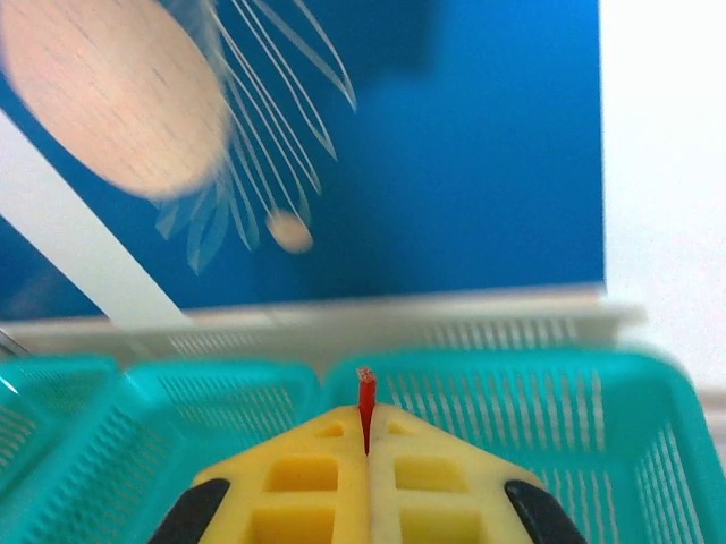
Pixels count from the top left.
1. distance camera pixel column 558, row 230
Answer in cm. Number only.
30
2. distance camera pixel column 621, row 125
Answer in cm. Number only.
24
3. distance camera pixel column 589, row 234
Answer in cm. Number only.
29
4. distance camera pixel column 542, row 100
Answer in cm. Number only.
24
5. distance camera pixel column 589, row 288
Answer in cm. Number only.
33
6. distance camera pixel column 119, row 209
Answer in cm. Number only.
40
